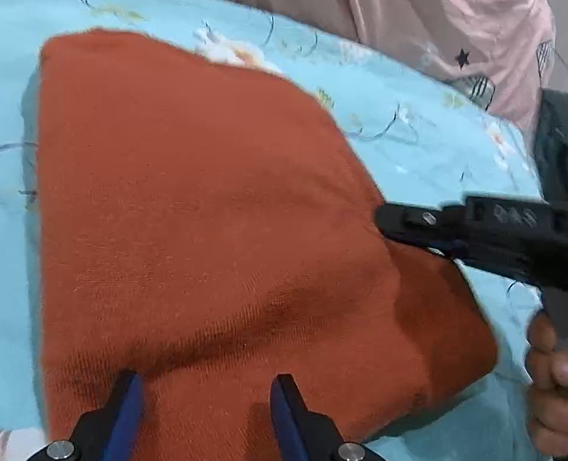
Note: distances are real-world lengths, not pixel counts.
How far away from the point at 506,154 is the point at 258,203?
65.7cm

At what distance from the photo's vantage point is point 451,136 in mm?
495

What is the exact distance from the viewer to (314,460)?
0.234ft

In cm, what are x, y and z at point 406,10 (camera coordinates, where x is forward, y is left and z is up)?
(52.5, -23.0, 38.3)

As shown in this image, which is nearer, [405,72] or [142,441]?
[142,441]

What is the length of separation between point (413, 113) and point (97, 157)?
1.426 ft

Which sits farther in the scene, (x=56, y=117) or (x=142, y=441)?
(x=56, y=117)

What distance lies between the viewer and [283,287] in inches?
5.72

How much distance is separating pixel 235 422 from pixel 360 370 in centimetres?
6.1

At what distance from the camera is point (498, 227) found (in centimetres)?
15.5

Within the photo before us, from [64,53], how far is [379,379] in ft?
0.887

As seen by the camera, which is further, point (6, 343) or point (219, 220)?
point (219, 220)

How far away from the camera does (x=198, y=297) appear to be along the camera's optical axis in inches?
4.97

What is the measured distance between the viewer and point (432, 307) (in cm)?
19.2

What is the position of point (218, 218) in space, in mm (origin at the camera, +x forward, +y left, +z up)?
(155, 28, 5)

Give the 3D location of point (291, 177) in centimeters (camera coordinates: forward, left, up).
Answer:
(20.1, -0.5, 2.9)

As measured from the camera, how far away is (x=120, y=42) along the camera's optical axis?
236mm

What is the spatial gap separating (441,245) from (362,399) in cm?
10.1

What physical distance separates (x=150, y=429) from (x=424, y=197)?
0.329m

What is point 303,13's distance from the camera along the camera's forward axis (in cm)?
48.4

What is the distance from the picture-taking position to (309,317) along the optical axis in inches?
5.82

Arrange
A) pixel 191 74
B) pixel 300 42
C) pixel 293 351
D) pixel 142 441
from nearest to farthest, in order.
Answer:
1. pixel 142 441
2. pixel 293 351
3. pixel 191 74
4. pixel 300 42

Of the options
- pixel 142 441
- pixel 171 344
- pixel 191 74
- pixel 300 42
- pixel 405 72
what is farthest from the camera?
pixel 405 72
